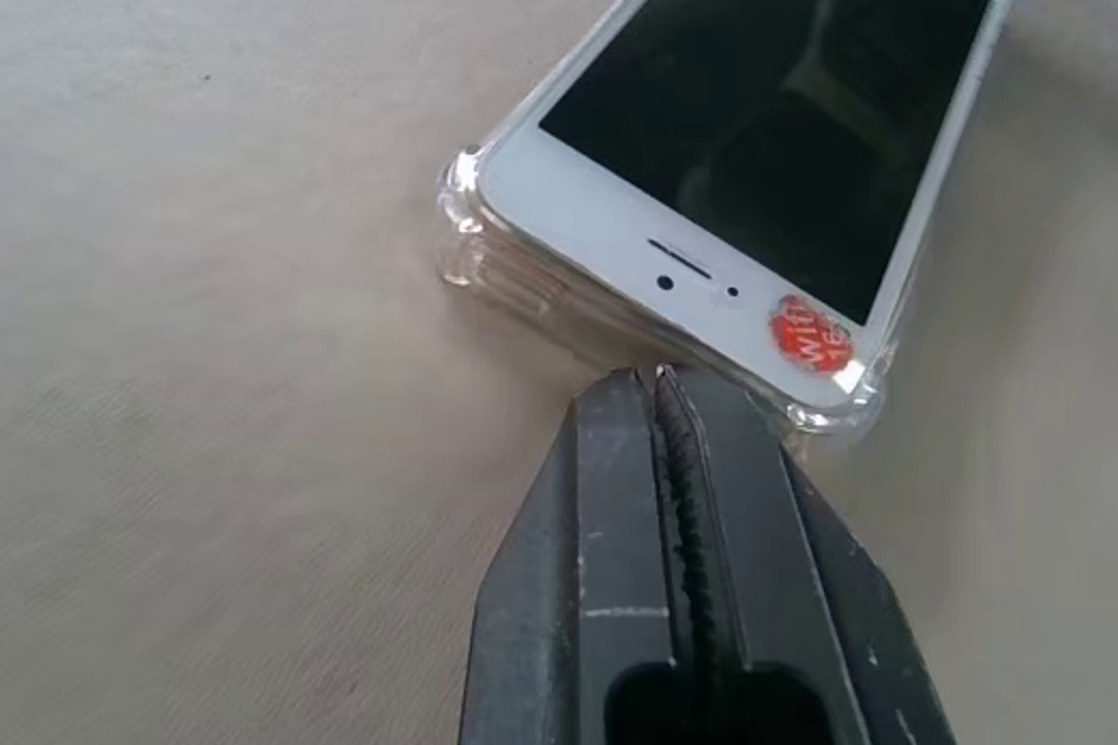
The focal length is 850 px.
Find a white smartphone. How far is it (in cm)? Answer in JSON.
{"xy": [775, 205], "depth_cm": 12.0}
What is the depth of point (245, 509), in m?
0.090
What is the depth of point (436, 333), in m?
0.108
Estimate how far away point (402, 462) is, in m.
0.097
